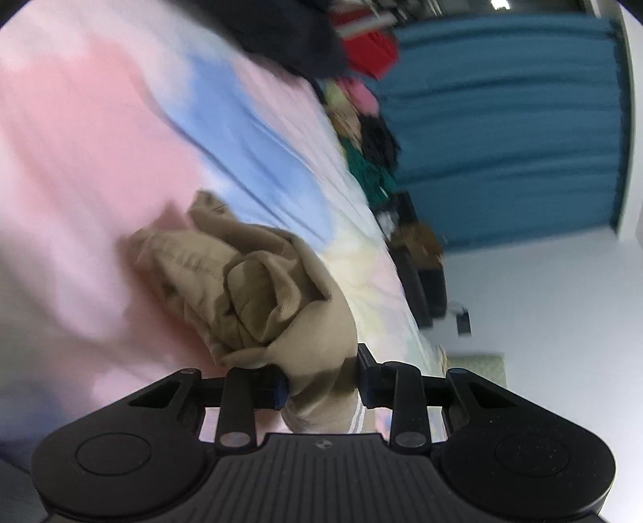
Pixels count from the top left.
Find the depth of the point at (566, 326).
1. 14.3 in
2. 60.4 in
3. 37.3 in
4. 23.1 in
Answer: 2. 60.4 in
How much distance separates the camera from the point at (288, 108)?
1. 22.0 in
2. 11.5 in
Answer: 1. 22.0 in
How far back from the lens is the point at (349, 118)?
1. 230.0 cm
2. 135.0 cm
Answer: 2. 135.0 cm
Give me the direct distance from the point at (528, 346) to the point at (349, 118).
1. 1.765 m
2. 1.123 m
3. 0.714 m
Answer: 1. 1.765 m
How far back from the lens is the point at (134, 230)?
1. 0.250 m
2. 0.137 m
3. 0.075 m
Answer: 1. 0.250 m
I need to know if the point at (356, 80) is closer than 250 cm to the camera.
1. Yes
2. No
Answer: 1. Yes
